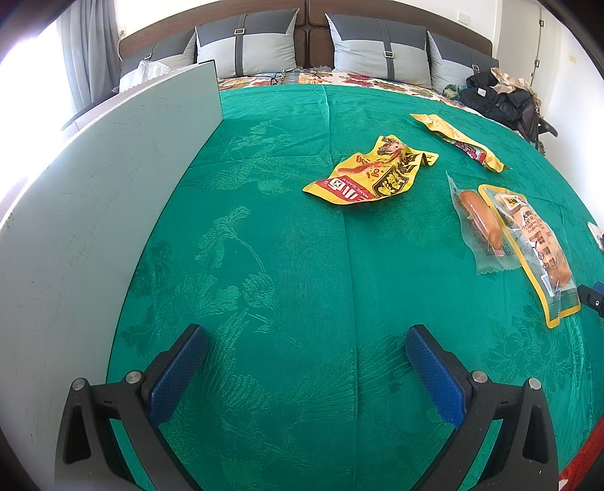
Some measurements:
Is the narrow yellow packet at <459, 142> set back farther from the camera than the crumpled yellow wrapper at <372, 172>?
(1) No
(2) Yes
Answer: 2
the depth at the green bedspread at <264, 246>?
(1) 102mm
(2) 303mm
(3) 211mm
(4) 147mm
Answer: 4
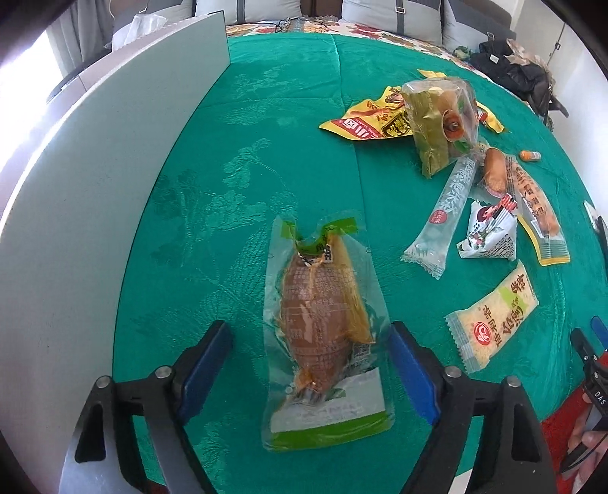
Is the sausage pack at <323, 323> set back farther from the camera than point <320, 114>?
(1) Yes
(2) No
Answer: 2
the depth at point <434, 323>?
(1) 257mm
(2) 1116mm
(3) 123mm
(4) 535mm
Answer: 3
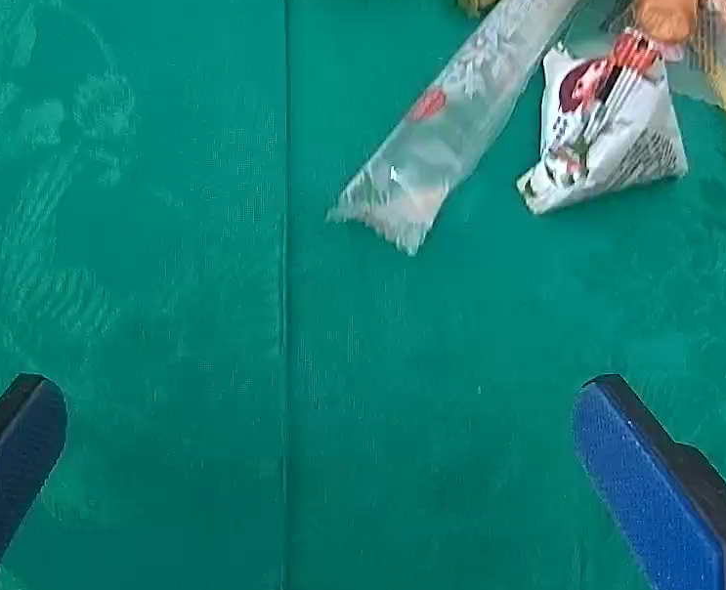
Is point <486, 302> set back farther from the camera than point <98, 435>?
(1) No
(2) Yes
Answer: 2
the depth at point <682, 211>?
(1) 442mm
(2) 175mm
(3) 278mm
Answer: 2
